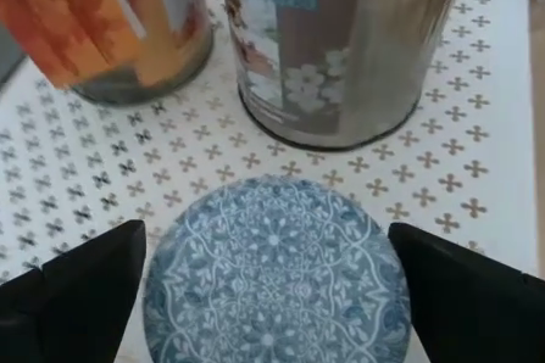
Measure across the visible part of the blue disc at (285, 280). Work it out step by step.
Actual span ≈ 6.1 cm
Edges: (145, 280), (405, 280)
Apparent span = 405 - 145 = 260 px
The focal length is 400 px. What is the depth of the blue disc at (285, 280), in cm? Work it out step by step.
Depth = focal length × actual span / apparent span = 400 × 6.1 / 260 = 9.4 cm
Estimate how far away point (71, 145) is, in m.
0.173
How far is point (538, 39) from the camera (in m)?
0.371
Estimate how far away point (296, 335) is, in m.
0.085
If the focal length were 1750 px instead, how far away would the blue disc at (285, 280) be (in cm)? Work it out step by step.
Depth = focal length × actual span / apparent span = 1750 × 6.1 / 260 = 41.1 cm
